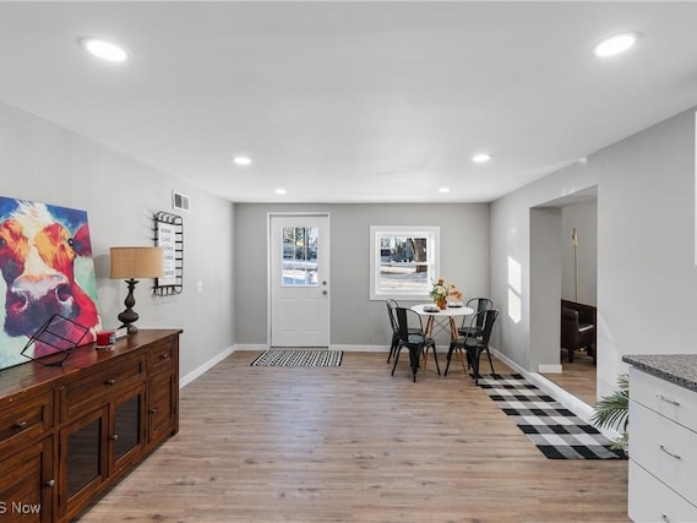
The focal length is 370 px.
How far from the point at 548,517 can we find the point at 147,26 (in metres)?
3.08

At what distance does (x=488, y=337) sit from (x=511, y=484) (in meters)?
2.11

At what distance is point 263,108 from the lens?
87.6 inches

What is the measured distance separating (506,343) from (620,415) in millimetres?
2931

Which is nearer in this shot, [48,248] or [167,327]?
[48,248]

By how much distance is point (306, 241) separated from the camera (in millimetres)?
6041

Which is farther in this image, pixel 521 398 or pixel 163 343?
pixel 521 398

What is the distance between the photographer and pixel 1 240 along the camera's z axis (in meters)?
2.10

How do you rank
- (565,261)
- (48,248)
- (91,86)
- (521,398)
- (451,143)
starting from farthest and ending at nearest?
(565,261), (521,398), (451,143), (48,248), (91,86)

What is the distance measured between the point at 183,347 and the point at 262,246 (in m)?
2.15

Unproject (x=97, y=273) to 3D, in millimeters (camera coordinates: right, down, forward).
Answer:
(-1955, 96, 2977)

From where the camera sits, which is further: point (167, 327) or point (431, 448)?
point (167, 327)

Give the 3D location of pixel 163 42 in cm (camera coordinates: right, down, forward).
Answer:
(-76, -90, 156)

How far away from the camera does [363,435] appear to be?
3.03 metres

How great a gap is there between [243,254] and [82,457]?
4.09 m

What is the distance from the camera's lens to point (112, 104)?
7.32ft

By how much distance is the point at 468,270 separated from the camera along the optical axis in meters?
5.82

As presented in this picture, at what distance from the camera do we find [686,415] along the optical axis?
4.87ft

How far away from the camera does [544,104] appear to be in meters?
2.11

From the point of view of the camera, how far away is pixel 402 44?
154 centimetres

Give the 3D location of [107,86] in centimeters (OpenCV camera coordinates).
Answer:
(-125, -91, 198)

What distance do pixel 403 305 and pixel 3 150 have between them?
15.9ft

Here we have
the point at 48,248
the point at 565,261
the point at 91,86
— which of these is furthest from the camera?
the point at 565,261
